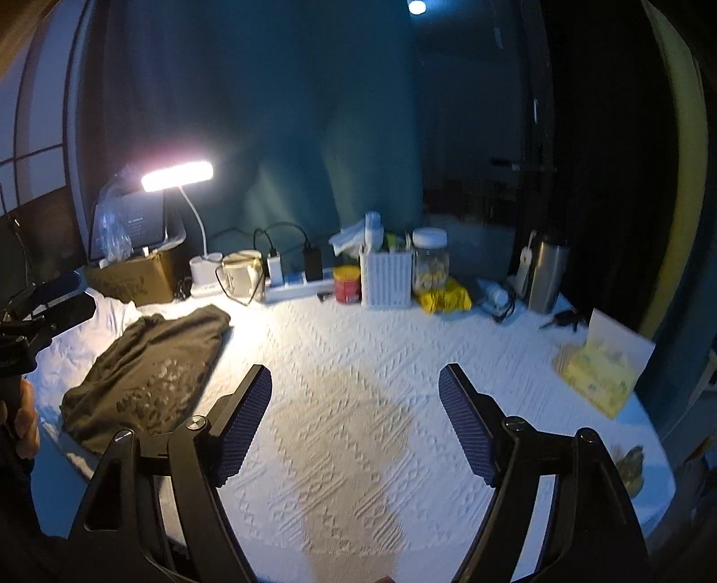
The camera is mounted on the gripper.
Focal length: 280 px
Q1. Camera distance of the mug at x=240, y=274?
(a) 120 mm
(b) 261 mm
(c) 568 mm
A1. (c) 568 mm

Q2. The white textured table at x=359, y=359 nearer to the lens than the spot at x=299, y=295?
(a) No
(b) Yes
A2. (b) Yes

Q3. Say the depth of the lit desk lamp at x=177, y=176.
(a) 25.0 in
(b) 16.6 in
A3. (b) 16.6 in

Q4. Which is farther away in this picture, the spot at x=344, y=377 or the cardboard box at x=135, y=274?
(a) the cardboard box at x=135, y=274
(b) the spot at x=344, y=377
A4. (a) the cardboard box at x=135, y=274

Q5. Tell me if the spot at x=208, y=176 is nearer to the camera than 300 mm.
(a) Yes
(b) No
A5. (b) No

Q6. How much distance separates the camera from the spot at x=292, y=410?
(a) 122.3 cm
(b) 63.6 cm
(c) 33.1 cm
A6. (c) 33.1 cm

